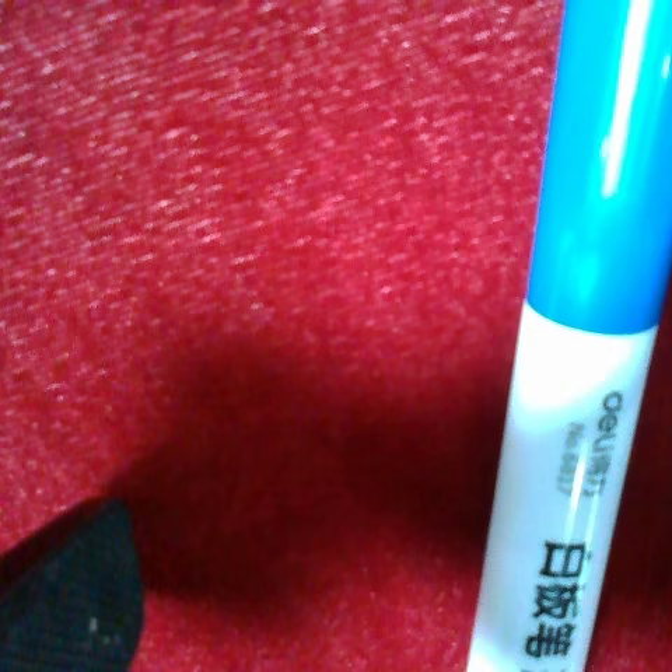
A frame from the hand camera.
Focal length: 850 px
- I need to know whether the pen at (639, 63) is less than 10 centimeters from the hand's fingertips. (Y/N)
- Y
